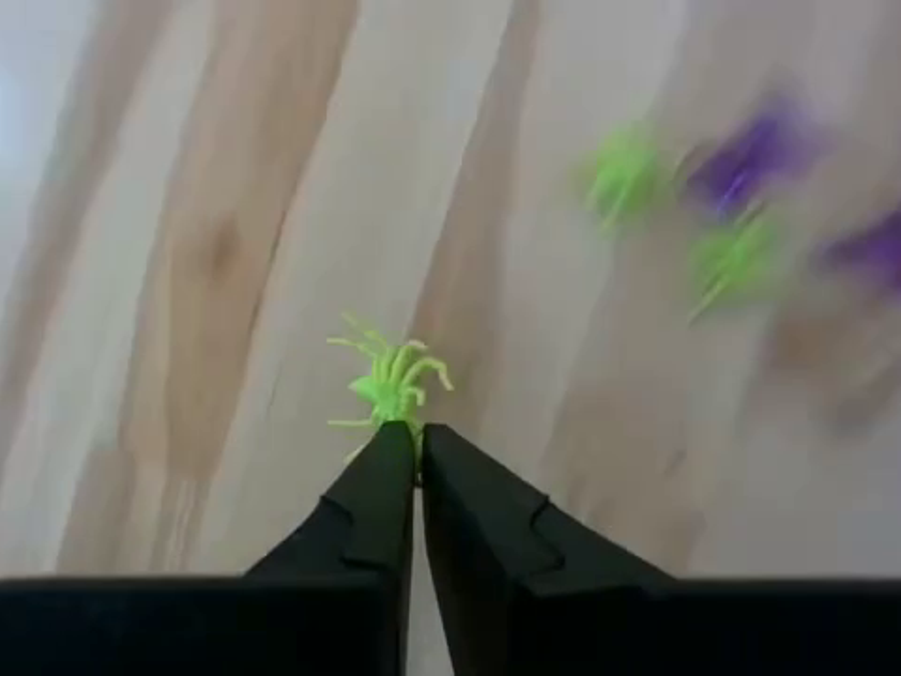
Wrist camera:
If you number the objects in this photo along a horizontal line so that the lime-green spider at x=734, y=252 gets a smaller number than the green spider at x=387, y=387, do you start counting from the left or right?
right
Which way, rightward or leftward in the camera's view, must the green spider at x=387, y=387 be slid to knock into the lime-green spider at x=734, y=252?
rightward
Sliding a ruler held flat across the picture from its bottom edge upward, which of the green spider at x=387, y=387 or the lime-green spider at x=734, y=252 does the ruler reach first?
the green spider
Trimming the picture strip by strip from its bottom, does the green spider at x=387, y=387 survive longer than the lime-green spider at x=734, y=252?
no
